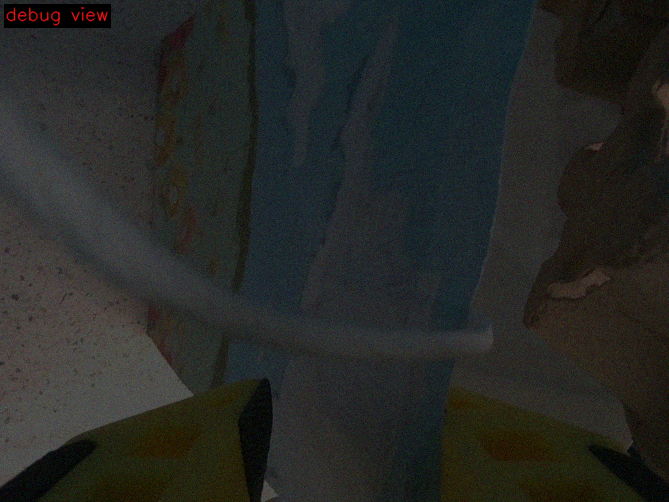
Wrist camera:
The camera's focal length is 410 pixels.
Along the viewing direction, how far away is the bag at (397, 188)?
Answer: 87 millimetres
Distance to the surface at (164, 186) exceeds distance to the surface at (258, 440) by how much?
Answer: 173 millimetres
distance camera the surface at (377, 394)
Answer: 85 millimetres
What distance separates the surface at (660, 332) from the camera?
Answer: 80 millimetres
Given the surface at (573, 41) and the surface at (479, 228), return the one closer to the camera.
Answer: the surface at (479, 228)
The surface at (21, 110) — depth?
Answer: 242 millimetres
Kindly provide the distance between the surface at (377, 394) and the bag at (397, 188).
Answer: 43 millimetres
